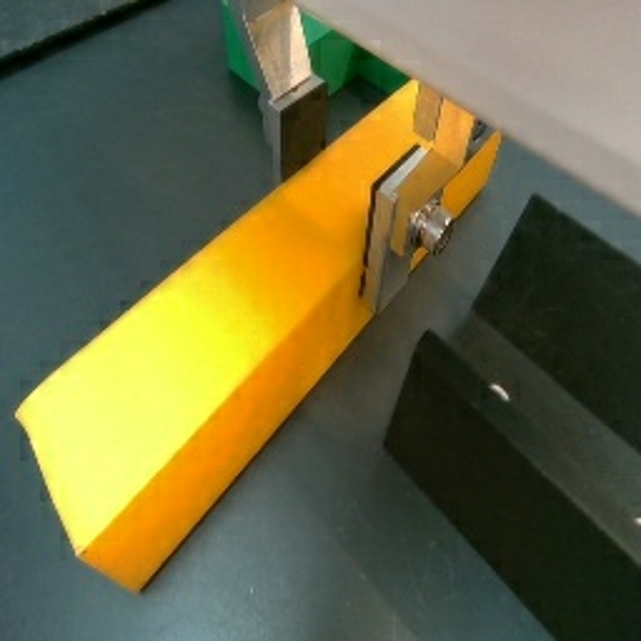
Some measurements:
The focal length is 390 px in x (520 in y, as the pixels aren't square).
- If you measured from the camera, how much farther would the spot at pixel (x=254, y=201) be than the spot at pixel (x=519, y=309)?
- around 4.1 cm
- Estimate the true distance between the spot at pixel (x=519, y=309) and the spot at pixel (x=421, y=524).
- around 7.2 cm
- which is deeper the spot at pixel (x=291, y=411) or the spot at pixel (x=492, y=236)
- the spot at pixel (x=492, y=236)
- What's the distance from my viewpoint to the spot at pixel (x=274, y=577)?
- around 11.9 cm
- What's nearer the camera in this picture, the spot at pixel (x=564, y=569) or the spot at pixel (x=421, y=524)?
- the spot at pixel (x=564, y=569)
